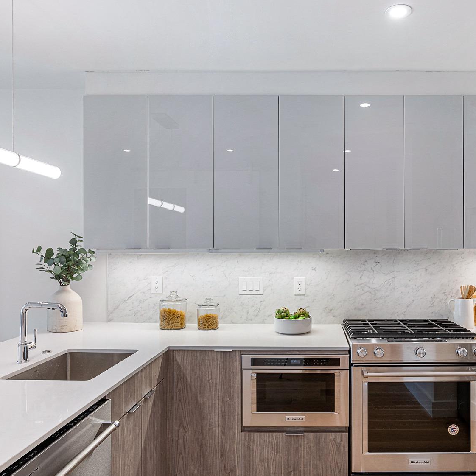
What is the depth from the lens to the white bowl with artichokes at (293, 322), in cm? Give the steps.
Edge pixels: (274, 320), (311, 321)
Actual span across the line of sight ≈ 22.1 cm
Apparent span = √((311 − 274)² + (321 − 320)²) = 37 px
Focal length ≈ 450 px
Depth = focal length × actual span ÷ apparent span = 450 × 22.1 ÷ 37 = 268.8 cm
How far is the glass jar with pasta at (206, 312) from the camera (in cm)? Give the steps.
Edge pixels: (208, 297), (208, 330)
Actual span across the line of sight ≈ 20.3 cm
Apparent span = 330 − 297 = 33 px
Depth = focal length × actual span ÷ apparent span = 450 × 20.3 ÷ 33 = 276.8 cm
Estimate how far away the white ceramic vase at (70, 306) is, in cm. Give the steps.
Edge pixels: (65, 284), (65, 332)
Actual span across the line of sight ≈ 28.8 cm
Apparent span = 332 − 284 = 48 px
Depth = focal length × actual span ÷ apparent span = 450 × 28.8 ÷ 48 = 270.0 cm
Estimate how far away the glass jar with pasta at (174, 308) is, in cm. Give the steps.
Edge pixels: (173, 291), (173, 330)
Actual span across the line of sight ≈ 24.5 cm
Apparent span = 330 − 291 = 39 px
Depth = focal length × actual span ÷ apparent span = 450 × 24.5 ÷ 39 = 282.7 cm
